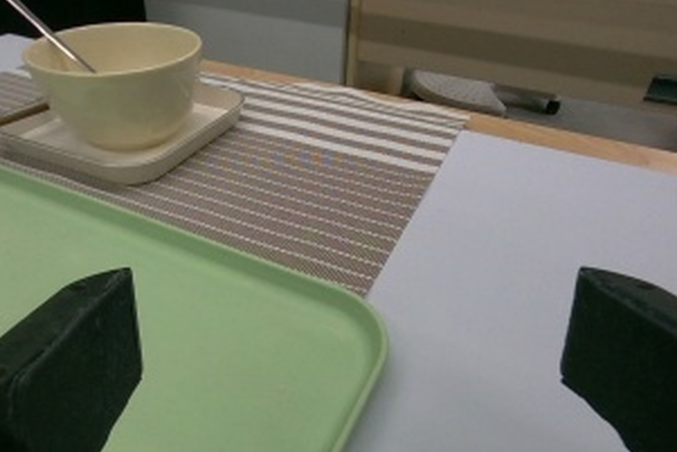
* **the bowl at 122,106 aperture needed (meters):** 0.099
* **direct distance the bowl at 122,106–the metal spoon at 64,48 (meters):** 0.090
